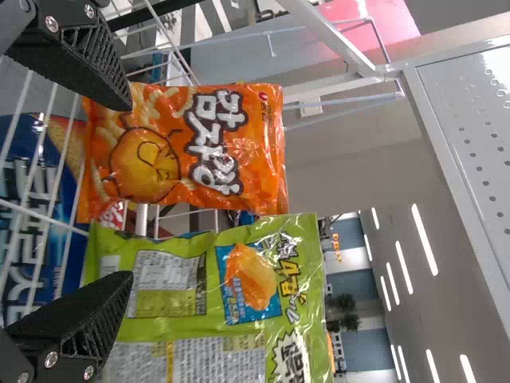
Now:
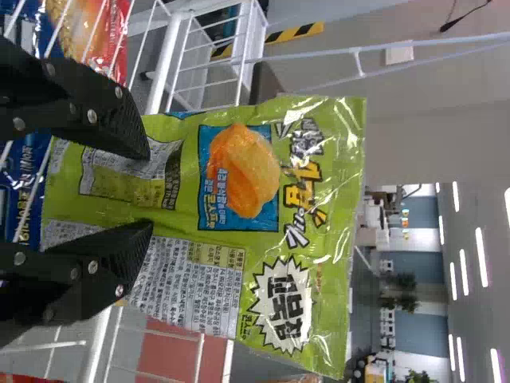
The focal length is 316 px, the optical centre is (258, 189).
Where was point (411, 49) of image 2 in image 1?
[320, 106]
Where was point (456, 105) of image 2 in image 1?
[361, 149]
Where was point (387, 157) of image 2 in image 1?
[314, 195]
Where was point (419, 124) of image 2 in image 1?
[336, 166]
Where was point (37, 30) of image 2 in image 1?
[58, 176]
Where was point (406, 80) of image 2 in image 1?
[320, 131]
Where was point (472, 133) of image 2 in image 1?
[377, 170]
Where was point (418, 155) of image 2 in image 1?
[339, 191]
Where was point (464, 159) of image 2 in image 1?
[375, 191]
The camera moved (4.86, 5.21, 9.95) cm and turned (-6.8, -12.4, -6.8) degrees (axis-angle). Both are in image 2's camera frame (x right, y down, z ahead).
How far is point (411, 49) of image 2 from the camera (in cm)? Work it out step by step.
In image 1: (320, 106)
Lens distortion: small
With the camera's turn undone = (320, 106) rotated by (6.8, 12.4, 6.8) degrees = (413, 70)
Shift in y = 70 - 49 = 21 px
Pixels from centre = 70 - 189 = -119 px
Depth = (focal length * move down - pixels from centre * move ahead) / shift = (316 * 5.21 - (-119) * 9.95) / 21 = (1646.36 - (-1184.05)) / 21 = 2830.41 / 21 = 134.8 cm
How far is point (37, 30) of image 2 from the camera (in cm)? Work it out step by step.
In image 1: (58, 176)
Lens distortion: small
With the camera's turn undone = (58, 176) rotated by (6.8, 12.4, 6.8) degrees = (146, 123)
Shift in x = 146 - 37 = 109 px
Pixels from centre = 146 - 258 = -112 px
Depth = (focal length * move right - pixels from centre * move ahead) / shift = (316 * 4.86 - (-112) * 9.95) / 109 = (1535.76 - (-1114.4)) / 109 = 2650.16 / 109 = 24.3 cm
